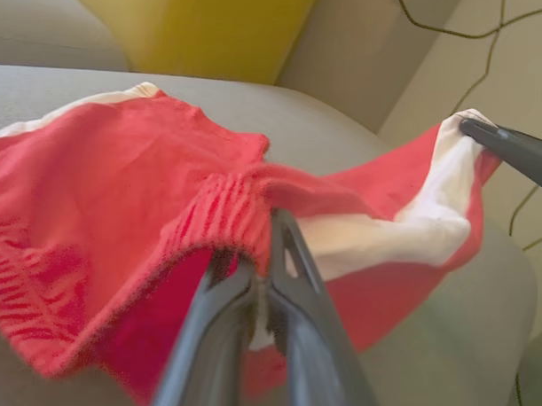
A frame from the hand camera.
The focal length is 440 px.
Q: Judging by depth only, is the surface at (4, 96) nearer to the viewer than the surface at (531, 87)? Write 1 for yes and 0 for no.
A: 1
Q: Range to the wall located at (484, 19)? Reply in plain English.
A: It's about 34.5 inches away.
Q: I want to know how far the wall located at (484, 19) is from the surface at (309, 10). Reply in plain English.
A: I get 15.1 inches.
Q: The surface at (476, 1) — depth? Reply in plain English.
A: Around 34.5 inches.
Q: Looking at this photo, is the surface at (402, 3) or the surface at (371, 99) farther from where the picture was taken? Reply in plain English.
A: The surface at (371, 99) is further away.
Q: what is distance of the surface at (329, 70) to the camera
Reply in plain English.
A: That's 33.1 inches.
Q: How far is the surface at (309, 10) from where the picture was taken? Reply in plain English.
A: The surface at (309, 10) sits about 30.8 inches away.
